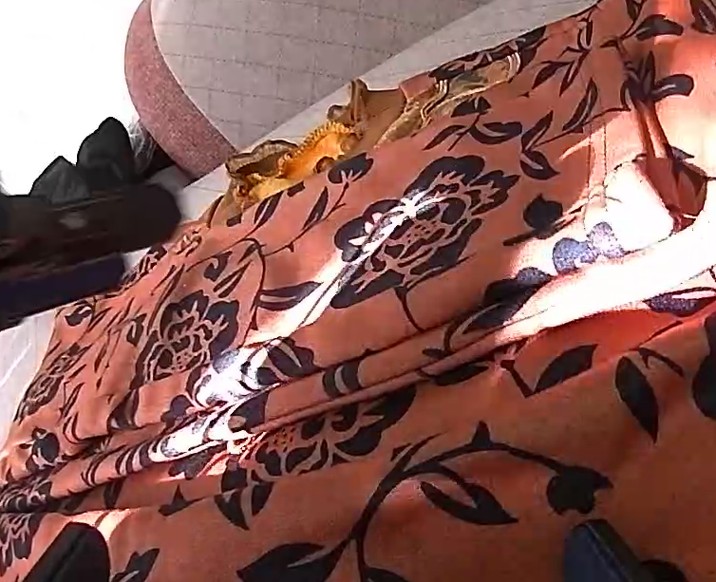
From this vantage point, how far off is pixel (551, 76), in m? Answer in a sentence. The depth of pixel (551, 76) is 0.231 m.
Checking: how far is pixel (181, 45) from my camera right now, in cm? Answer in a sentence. Pixel (181, 45) lies at roughly 53.9 cm from the camera.
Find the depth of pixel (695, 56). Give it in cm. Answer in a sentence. The camera is separated from pixel (695, 56) by 16.6 cm.
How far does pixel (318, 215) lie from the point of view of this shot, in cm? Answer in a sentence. The z-distance from the camera to pixel (318, 215) is 25.9 cm.
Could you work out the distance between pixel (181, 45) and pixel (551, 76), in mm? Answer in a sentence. Pixel (551, 76) lies at a distance from pixel (181, 45) of about 432 mm.
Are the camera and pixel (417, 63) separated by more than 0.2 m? Yep.
